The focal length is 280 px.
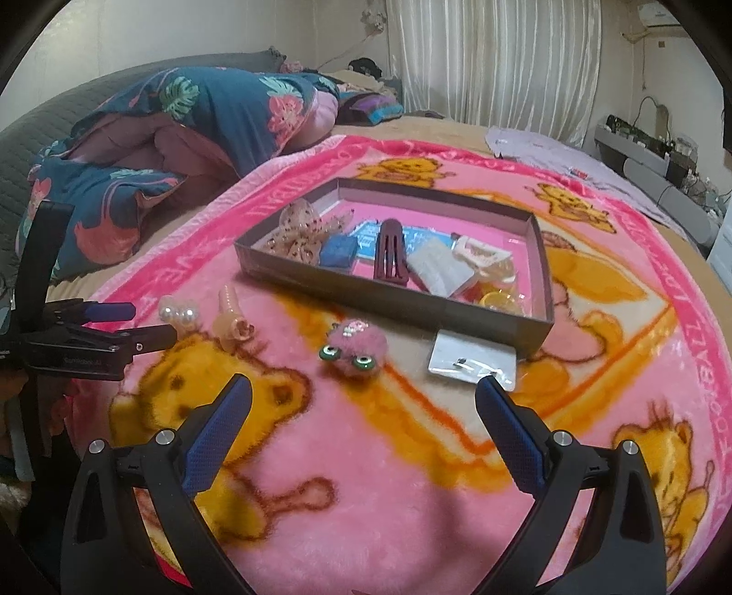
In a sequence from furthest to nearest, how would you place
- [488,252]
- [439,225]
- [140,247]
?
[140,247] > [439,225] > [488,252]

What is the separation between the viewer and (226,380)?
0.185m

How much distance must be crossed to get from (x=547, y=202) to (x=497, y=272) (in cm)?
36.9

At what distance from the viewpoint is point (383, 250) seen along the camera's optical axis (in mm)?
288

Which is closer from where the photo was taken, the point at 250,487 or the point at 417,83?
the point at 250,487

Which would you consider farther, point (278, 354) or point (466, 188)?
point (466, 188)

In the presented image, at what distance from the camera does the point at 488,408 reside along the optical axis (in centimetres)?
9.8

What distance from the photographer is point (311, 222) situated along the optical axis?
308 mm

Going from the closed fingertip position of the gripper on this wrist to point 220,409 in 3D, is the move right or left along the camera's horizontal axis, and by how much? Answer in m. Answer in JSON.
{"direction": "left", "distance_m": 0.051}

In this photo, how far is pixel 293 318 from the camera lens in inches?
9.23

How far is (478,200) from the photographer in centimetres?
34.5

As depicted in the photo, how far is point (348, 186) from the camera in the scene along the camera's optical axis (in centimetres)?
41.5

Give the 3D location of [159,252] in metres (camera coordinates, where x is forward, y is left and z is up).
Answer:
(0.343, 0.311, 0.074)

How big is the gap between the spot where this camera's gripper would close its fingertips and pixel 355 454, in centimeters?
5.4

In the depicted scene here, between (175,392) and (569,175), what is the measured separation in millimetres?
951

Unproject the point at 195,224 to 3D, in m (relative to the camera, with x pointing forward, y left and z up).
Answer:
(0.401, 0.282, 0.128)

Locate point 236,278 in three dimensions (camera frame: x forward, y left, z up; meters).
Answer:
(0.285, 0.138, 0.024)

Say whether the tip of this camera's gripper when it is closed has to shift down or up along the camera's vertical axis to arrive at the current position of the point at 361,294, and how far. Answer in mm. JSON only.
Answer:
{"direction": "up", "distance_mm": 41}

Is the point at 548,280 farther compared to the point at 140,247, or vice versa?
the point at 140,247

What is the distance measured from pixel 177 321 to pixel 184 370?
0.050 m

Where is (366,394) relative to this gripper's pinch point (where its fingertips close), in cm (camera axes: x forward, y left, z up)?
(4.8, -0.1, -2.5)

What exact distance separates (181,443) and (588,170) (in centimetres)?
125.3

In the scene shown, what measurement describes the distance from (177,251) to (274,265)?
8.69 inches

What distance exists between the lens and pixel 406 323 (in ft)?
0.737

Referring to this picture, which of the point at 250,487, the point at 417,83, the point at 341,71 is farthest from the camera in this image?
the point at 417,83

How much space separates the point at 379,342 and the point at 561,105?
296.8 cm

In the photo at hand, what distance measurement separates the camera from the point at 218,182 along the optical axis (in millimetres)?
556
